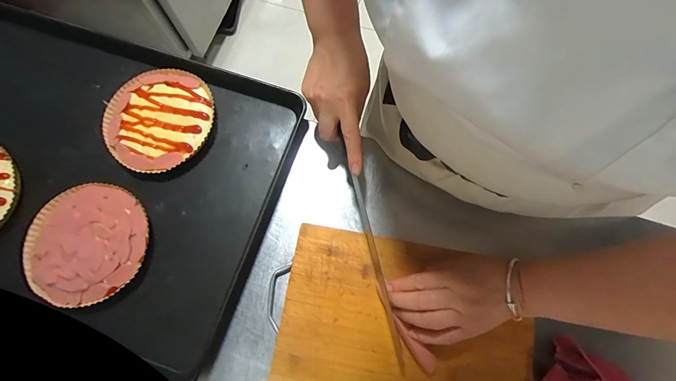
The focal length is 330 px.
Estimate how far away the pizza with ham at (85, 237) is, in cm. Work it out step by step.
Endpoints: (23, 242), (148, 242)
Physical size ≈ 15.4 cm
Size in the image = 148 − 23 = 125 px
Distance from the camera = focal length × physical size ÷ size in the image = 330 × 15.4 ÷ 125 = 40.7 cm
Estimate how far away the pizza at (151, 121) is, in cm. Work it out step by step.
Endpoints: (101, 122), (213, 122)
Physical size ≈ 15.5 cm
Size in the image = 213 − 101 = 112 px
Distance from the camera = focal length × physical size ÷ size in the image = 330 × 15.5 ÷ 112 = 45.7 cm
